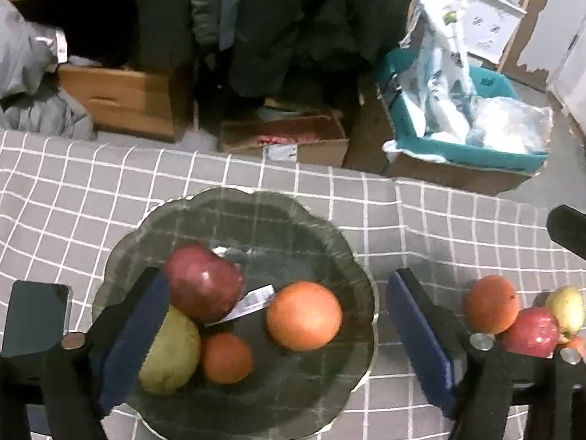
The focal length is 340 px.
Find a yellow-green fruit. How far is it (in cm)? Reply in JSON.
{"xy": [172, 360], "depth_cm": 22.3}
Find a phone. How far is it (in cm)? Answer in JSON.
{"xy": [39, 313], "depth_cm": 26.2}
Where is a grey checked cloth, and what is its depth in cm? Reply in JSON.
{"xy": [42, 209], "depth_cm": 33.4}
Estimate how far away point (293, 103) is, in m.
0.88
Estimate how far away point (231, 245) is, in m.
0.35
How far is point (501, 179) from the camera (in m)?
0.58
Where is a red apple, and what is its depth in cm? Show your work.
Location: (205, 282)
Edges: (166, 262), (234, 305)
Size in pixels = sqrt((234 - 166)^2 + (305 - 262)^2) = 80 px
Actual size ≈ 6.7 cm
Distance from the camera = focal length * actual size / size in pixels = 340 * 6.7 / 80 = 28.5 cm
